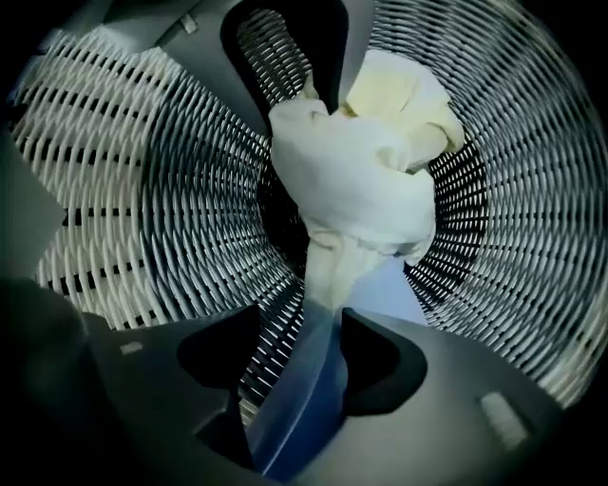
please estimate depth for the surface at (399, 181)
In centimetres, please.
That's 9.9 cm.

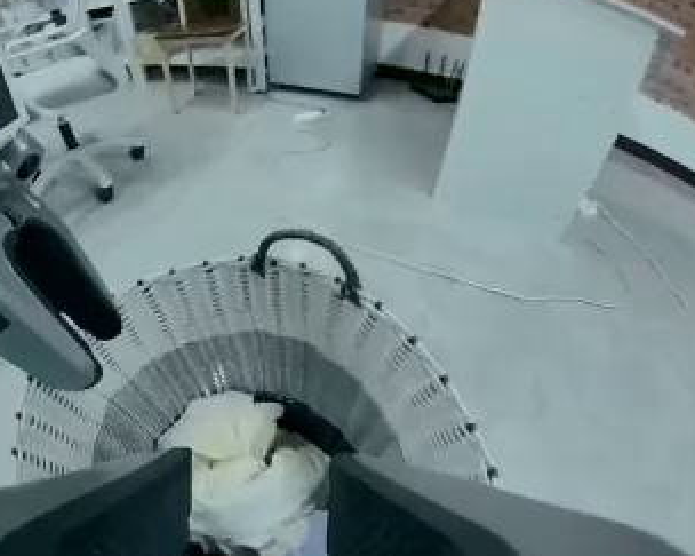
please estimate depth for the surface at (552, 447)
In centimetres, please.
That's 68.0 cm.

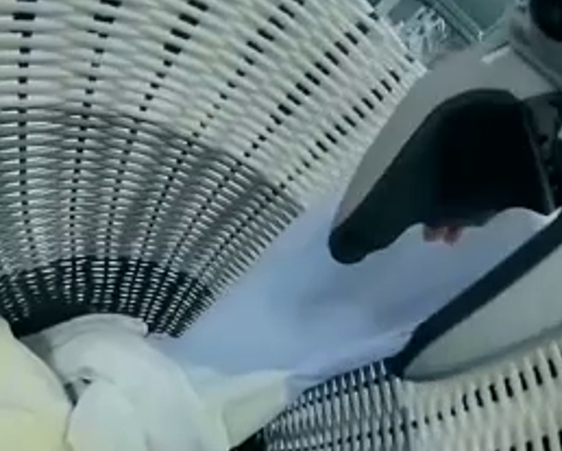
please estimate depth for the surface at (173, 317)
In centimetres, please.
That's 34.5 cm.

